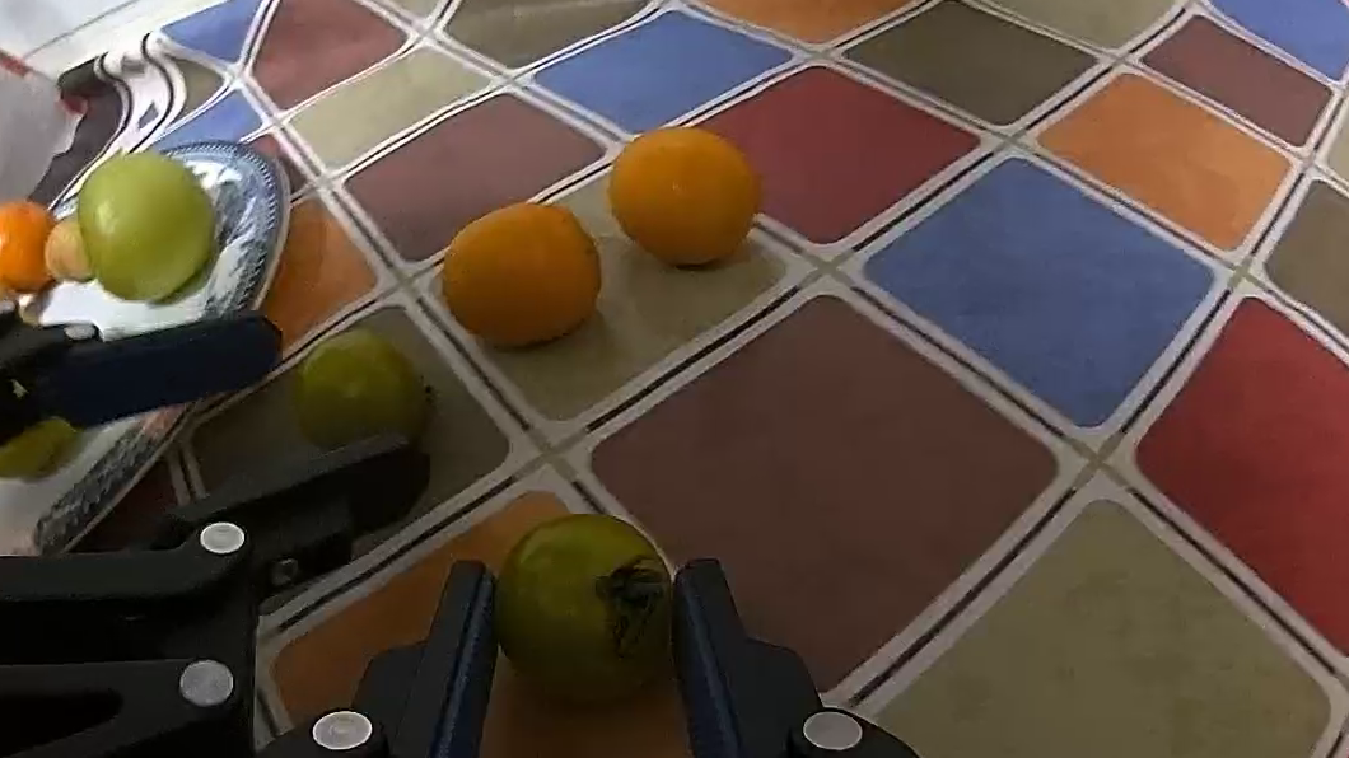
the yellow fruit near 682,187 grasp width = 3.5 cm
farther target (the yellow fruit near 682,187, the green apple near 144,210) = the green apple
